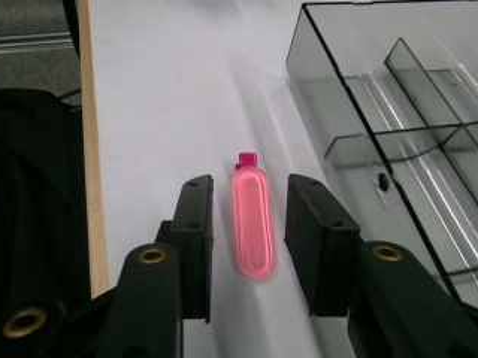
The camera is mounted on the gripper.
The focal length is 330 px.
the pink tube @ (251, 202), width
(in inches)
Roughly 0.5 in
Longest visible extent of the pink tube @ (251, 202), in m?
Roughly 0.052 m
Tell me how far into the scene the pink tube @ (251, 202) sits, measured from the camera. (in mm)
Roughly 132 mm
